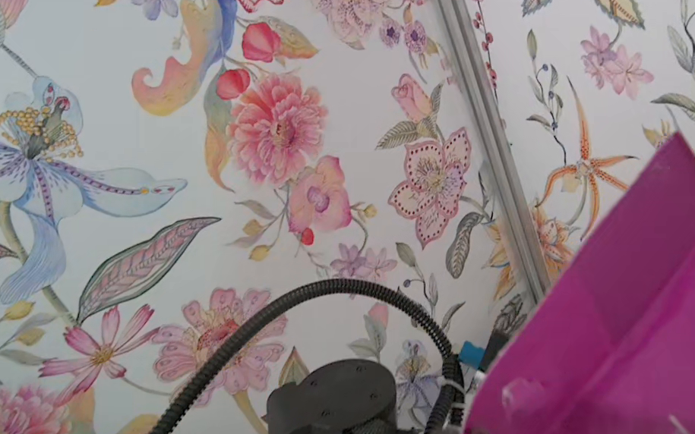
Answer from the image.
**Estimate the camera's range to point x=284, y=247.
[A] 27.4 inches
[B] 45.5 inches
[C] 16.5 inches
[D] 10.0 inches**
A

**Point x=223, y=423 to point x=206, y=88, how far?
[A] 15.3 inches
[B] 1.6 inches
[C] 7.3 inches
[D] 3.4 inches**
A

**Compare the depth of point x=74, y=98 and point x=223, y=423; which is closer to the camera?
[A] point x=74, y=98
[B] point x=223, y=423**
A

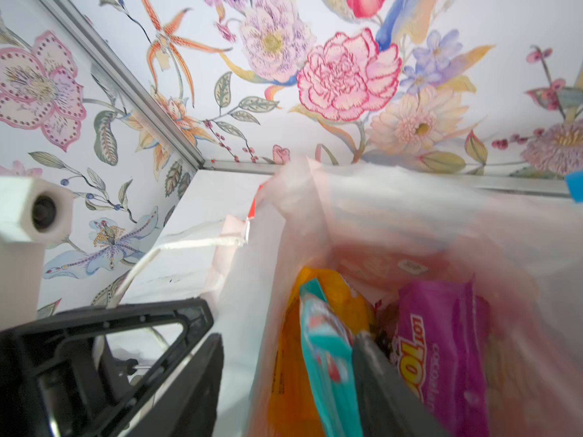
**Estimate the camera's range to point x=396, y=46.
[A] 17.7 inches
[B] 26.3 inches
[C] 39.0 inches
[D] 12.0 inches**
D

**Point x=296, y=142 to point x=543, y=414, how far?
[A] 8.4 inches
[B] 38.3 inches
[C] 81.8 inches
[D] 17.9 inches**
D

**Compare the depth of point x=398, y=157 and point x=543, y=414; which is closer to the camera?
[A] point x=398, y=157
[B] point x=543, y=414**
B

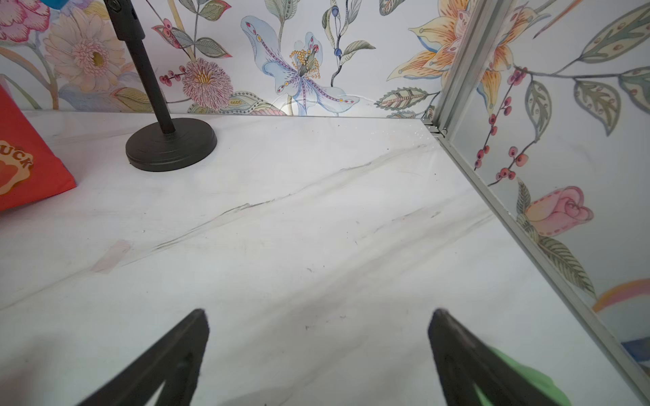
**Estimate the camera's range to point x=350, y=303.
[A] 3.4 inches
[B] 5.0 inches
[C] 7.3 inches**
C

**Point x=137, y=166 to point x=53, y=40, how far?
[A] 12.1 inches
[B] 6.2 inches**
A

**Compare the depth of point x=269, y=378 and point x=53, y=40; which is closer to the camera?
[A] point x=53, y=40
[B] point x=269, y=378**
B

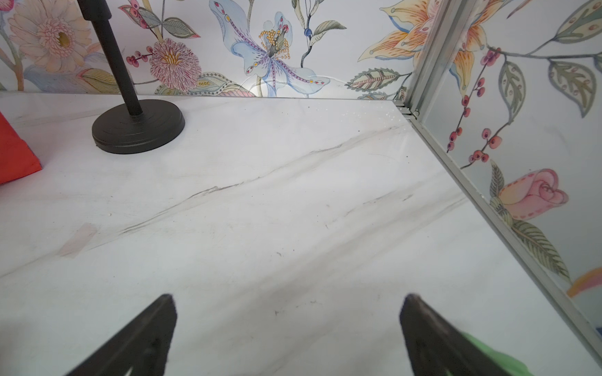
**Estimate the camera's range to point x=400, y=330.
[A] 7.0 inches
[B] 2.0 inches
[C] 3.8 inches**
A

**Point x=237, y=285 to point x=400, y=330, how far?
[A] 4.9 inches
[B] 2.1 inches
[C] 3.2 inches**
A

**Compare the depth of point x=495, y=10 and point x=540, y=145; which is closer to the camera?
[A] point x=540, y=145
[B] point x=495, y=10**
A

